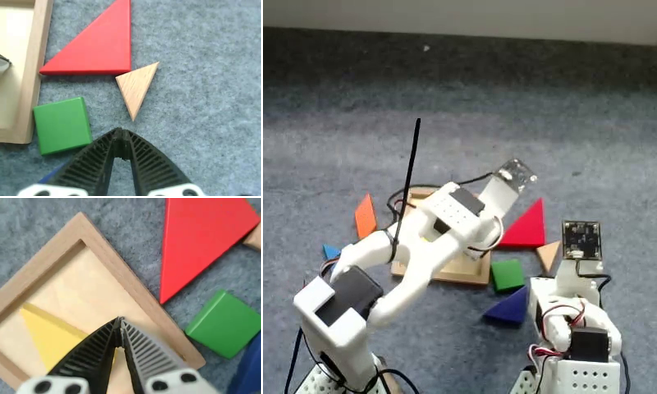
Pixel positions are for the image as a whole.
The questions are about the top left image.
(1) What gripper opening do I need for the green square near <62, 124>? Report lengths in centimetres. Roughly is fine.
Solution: 4 cm.
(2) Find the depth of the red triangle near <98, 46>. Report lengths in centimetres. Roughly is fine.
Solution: 14 cm.
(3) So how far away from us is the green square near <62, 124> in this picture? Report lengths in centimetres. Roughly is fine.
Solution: 13 cm.
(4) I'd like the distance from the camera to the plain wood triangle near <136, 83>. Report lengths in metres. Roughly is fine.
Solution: 0.13 m.
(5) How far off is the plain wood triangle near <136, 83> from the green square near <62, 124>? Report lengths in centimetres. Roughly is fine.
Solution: 6 cm.
